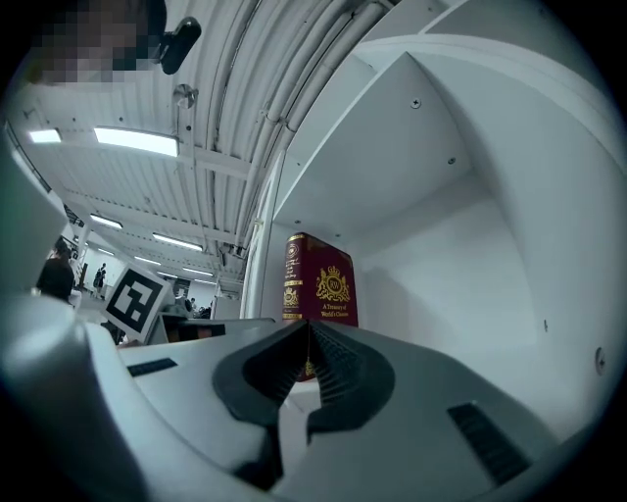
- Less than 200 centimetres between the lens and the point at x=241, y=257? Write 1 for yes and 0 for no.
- 0
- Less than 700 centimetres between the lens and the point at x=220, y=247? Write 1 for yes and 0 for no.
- 1
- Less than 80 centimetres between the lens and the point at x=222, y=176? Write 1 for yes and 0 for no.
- 0
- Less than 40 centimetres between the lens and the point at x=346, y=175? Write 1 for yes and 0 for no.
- 1
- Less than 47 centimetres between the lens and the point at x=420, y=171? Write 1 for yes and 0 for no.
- 1
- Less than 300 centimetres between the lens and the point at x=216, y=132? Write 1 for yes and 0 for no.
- 1
